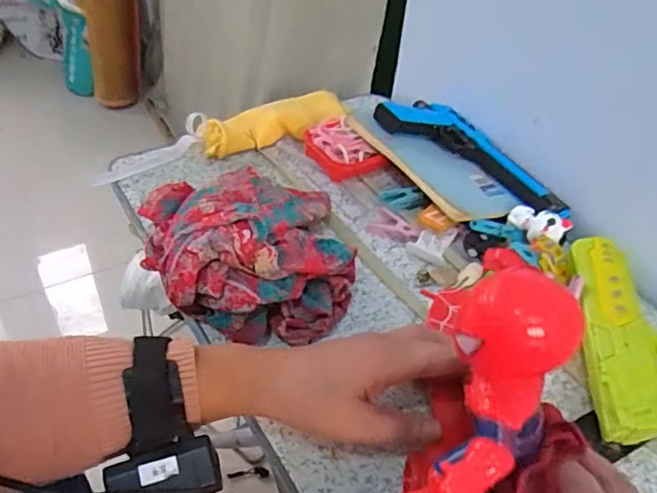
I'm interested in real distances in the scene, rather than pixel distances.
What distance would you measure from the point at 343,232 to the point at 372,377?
26.2 cm

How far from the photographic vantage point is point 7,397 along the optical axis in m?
0.321

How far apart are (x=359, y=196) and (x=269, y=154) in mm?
119

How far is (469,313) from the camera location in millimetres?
307

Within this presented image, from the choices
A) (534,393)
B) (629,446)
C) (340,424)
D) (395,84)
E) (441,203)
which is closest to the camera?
(534,393)

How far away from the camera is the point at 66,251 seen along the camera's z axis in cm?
247.0

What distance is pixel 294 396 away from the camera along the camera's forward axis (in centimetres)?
36.9

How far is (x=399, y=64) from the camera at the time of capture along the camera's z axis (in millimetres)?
794

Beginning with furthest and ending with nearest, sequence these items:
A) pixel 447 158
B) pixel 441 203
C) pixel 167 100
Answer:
1. pixel 167 100
2. pixel 447 158
3. pixel 441 203

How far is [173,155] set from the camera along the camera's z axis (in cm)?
67.1

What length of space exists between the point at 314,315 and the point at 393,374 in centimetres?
12.9

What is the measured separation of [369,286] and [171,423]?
10.18 inches

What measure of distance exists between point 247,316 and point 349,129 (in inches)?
11.90

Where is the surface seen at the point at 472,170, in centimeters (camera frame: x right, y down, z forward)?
(15.6, -8.3, 67.5)

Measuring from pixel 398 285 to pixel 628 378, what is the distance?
0.197m

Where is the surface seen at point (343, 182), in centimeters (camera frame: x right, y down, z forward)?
(1.5, -7.2, 66.8)

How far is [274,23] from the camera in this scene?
0.922 m

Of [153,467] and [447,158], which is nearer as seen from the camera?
[153,467]

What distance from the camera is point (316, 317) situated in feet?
1.639

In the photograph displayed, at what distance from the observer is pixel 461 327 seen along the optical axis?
309mm

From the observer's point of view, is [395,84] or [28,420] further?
[395,84]

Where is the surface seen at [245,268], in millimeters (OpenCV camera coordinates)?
(-68, 18, 472)
